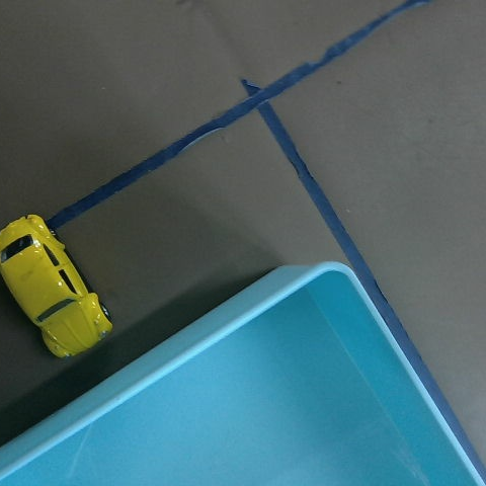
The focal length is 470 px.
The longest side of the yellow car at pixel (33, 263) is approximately 10.4 cm.
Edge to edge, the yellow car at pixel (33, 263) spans 4.6 cm.
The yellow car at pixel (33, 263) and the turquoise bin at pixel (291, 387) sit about 21.1 cm from each other.
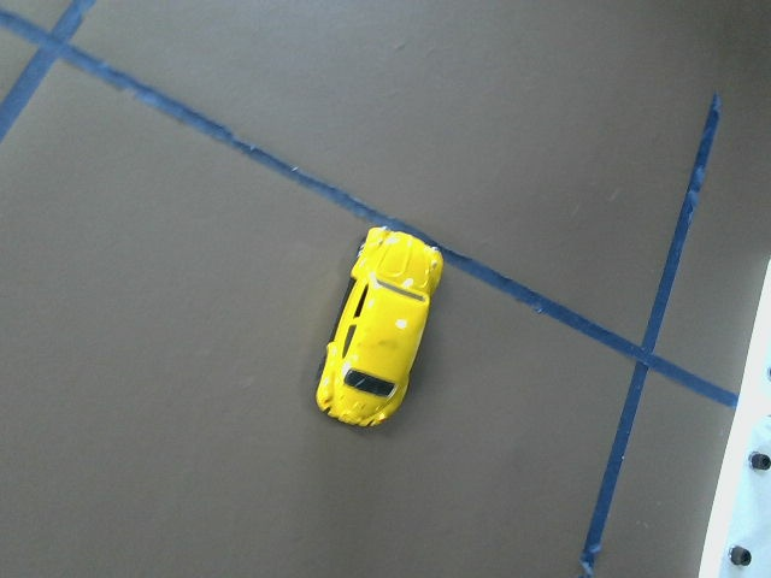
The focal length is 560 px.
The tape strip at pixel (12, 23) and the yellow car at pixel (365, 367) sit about 25.7 cm from each other.
